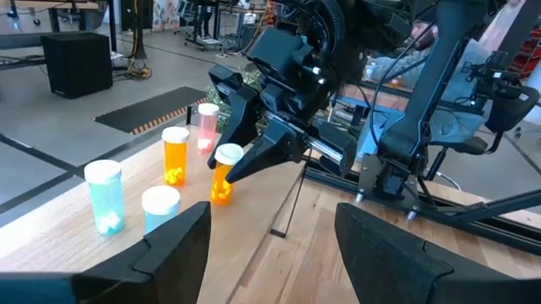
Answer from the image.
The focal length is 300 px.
If a sonar at the camera pinged, whose echo would come back first, the red-pink bottle at <208, 109> or the white cap at <103, 169>?
[1] the white cap [2] the red-pink bottle
[1] the white cap

Was the camera aimed too far right to have the white cap at <103, 169> centred?
[1] yes [2] no
[1] yes

With the origin at the red-pink bottle at <208, 109> and x increasing to the left in the image, is the white cap at <103, 169>'s x coordinate negative or positive?
[1] negative [2] positive
[2] positive

If the two were slid sideways, each keeping its distance from the camera, until they overlapped in the picture, which of the white cap at <103, 169> or the red-pink bottle at <208, 109> would be on top?
[1] the red-pink bottle [2] the white cap
[2] the white cap

